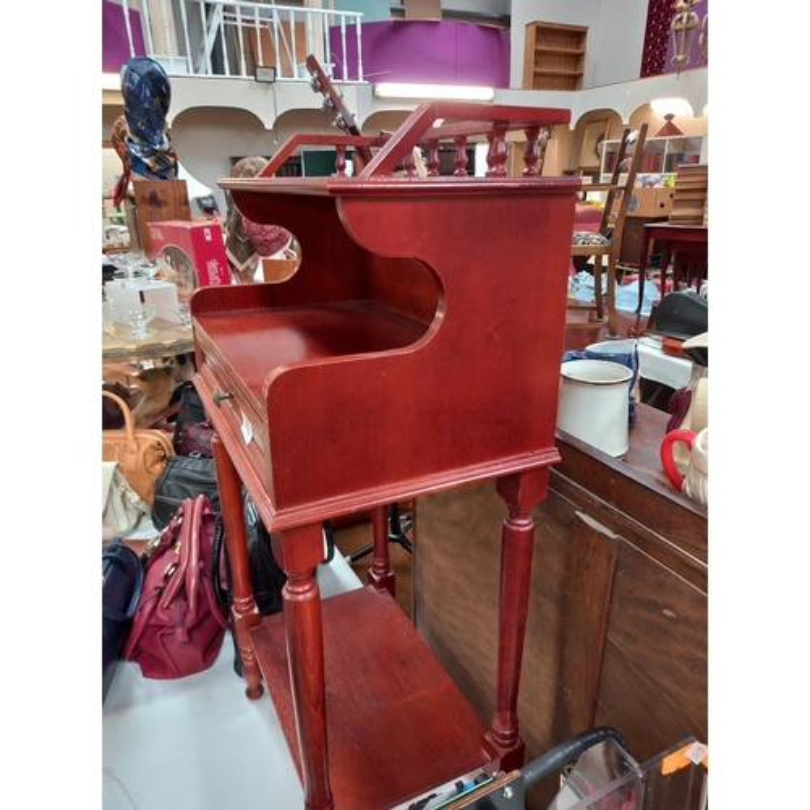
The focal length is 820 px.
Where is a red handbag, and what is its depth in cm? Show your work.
Position in the image: (179, 598)
Edges: (167, 677), (198, 496)
Size in pixels = √((198 - 167)² + (677 - 496)²) = 184 px
Real size ≈ 33.9 cm
Distance = focal length · real size / size in pixels = 820 · 33.9 / 184 = 151.1 cm
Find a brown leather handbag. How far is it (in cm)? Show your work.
Position in the image: (136, 451)
Edges: (106, 391), (153, 501)
Size in pixels = √((153 - 106)² + (501 - 391)²) = 120 px
Real size ≈ 27.3 cm
Distance = focal length · real size / size in pixels = 820 · 27.3 / 120 = 186.6 cm
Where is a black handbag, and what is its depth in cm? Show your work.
Position in the image: (117, 603)
Edges: (102, 703), (120, 538)
Size in pixels = √((120 - 102)² + (703 - 538)²) = 166 px
Real size ≈ 30.8 cm
Distance = focal length · real size / size in pixels = 820 · 30.8 / 166 = 152.1 cm
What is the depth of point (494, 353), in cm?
95.7
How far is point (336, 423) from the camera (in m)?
0.909
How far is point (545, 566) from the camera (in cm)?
117.2
